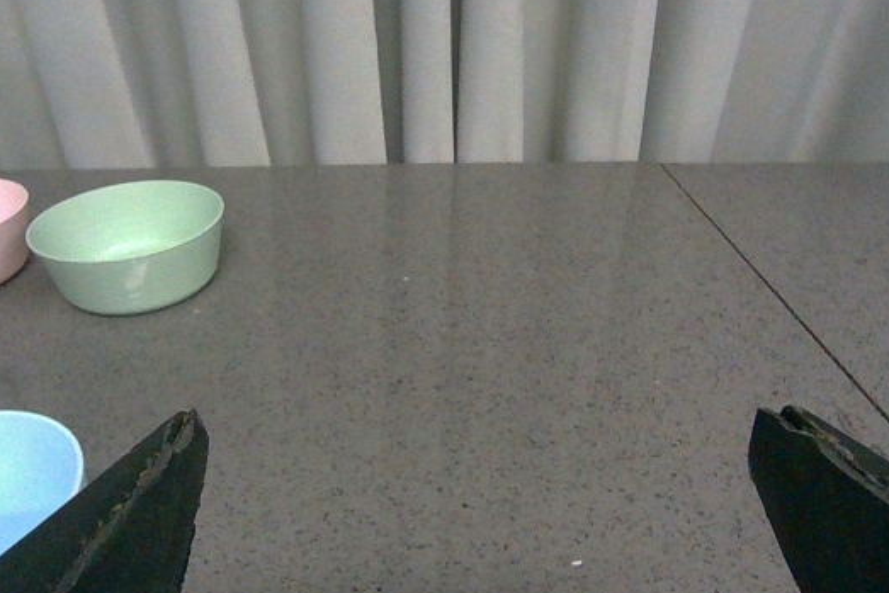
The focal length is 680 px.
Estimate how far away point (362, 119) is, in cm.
61.2
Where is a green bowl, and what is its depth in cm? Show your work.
Location: (96, 264)
Endpoints: (44, 265), (220, 230)
Apparent span = sqrt((220 - 44)^2 + (265 - 230)^2) = 179 px
True span: about 10.0 cm
Distance = focal length * true span / apparent span = 680 * 10.0 / 179 = 38.0 cm
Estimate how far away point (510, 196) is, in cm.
55.9
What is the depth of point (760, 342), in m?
0.38
